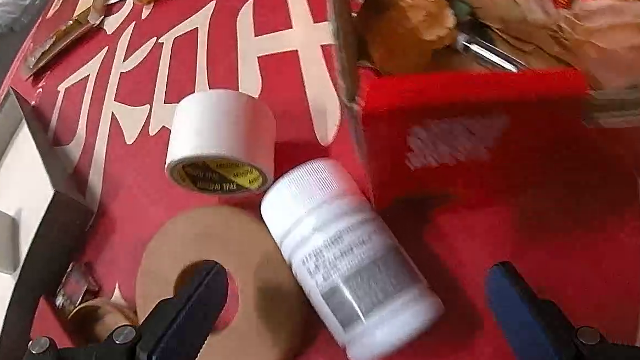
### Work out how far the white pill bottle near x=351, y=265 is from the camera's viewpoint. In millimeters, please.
It's 103 mm away.

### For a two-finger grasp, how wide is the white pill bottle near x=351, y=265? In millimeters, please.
Just about 35 mm.

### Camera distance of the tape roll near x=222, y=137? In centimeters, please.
I'd estimate 12.0 cm.

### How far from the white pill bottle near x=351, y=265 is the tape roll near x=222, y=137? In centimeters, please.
About 6.6 cm, straight-line.

